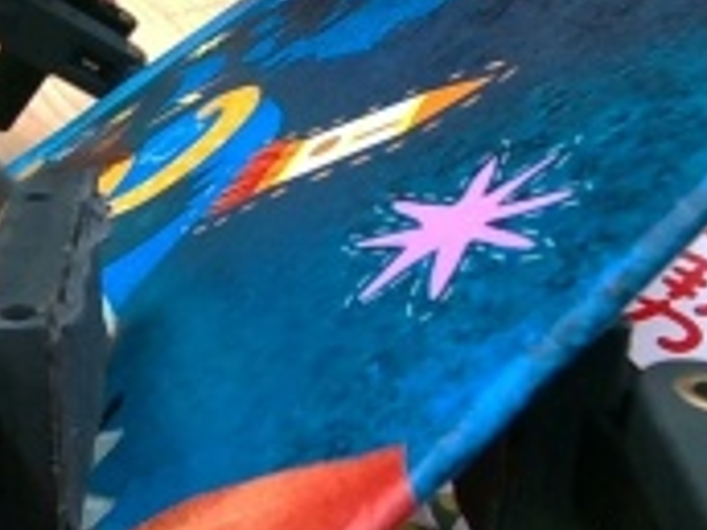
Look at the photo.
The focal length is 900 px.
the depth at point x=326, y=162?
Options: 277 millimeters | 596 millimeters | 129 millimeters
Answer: 129 millimeters
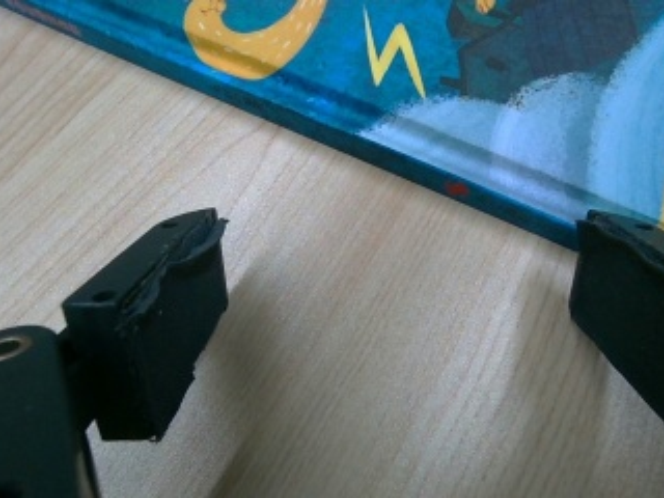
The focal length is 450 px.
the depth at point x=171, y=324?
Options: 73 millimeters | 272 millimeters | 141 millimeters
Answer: 73 millimeters
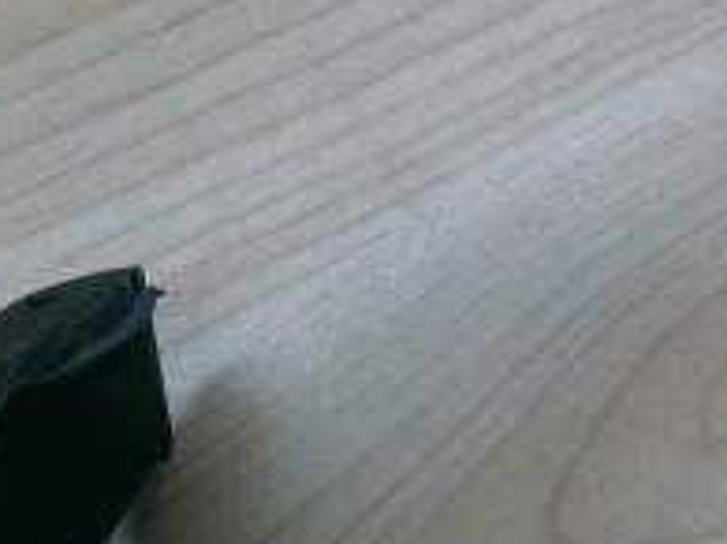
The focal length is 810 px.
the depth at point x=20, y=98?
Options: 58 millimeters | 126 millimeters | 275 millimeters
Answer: 126 millimeters
